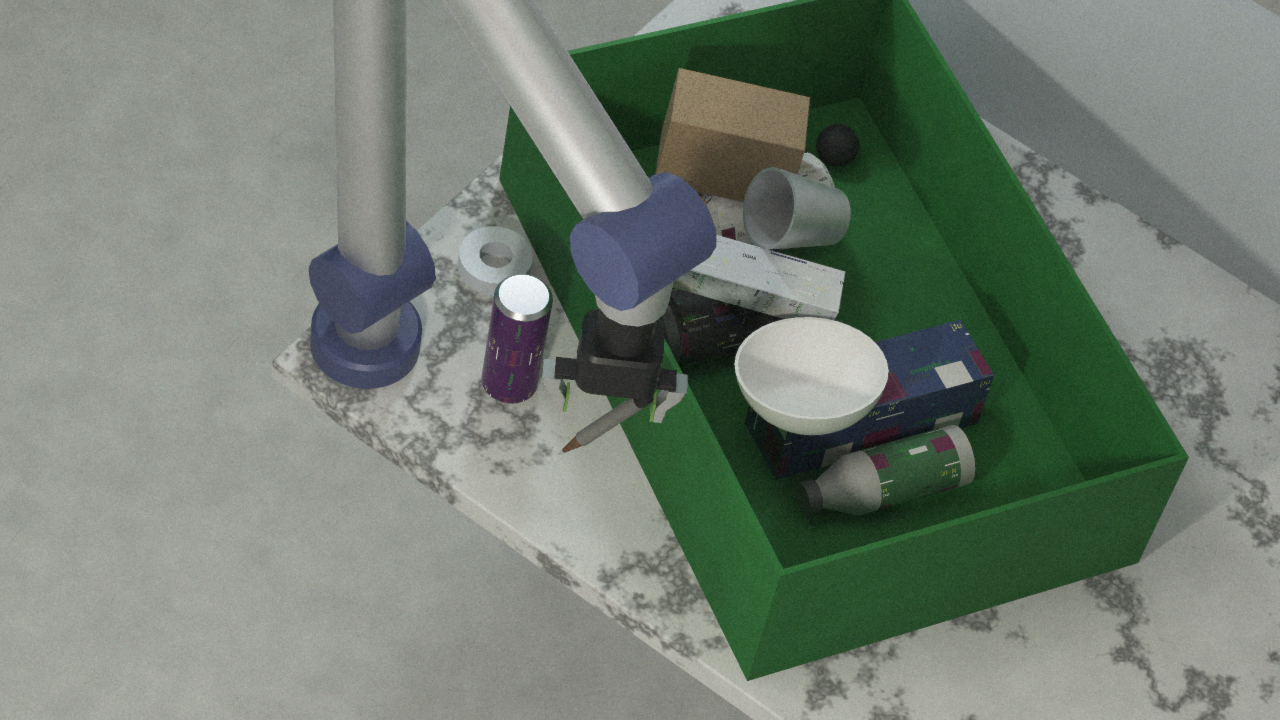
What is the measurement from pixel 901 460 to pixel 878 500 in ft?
0.139

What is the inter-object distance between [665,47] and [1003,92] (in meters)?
0.381

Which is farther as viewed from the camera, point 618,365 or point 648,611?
point 648,611

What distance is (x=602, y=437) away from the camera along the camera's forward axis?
2.800 m

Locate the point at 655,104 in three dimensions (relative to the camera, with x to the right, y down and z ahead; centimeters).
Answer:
(1.5, -25.0, 296.7)

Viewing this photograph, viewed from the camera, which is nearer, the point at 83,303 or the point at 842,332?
the point at 842,332

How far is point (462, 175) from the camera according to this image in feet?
12.612

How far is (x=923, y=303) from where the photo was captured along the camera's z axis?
2.944 m

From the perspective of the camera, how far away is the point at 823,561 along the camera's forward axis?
2.542 m

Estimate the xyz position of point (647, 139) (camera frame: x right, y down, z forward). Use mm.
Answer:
(7, -219, 3007)

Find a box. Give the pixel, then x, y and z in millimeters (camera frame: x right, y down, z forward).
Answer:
[730, 133], at (84, -210, 2815)

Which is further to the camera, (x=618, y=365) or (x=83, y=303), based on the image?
(x=83, y=303)

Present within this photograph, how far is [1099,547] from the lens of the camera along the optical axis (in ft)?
8.971

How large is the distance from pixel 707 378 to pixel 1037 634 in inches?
15.46

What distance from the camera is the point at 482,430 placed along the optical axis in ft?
9.141

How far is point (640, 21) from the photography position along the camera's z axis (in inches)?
159.34

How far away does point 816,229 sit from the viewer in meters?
2.768

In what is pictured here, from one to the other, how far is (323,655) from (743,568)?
0.919m
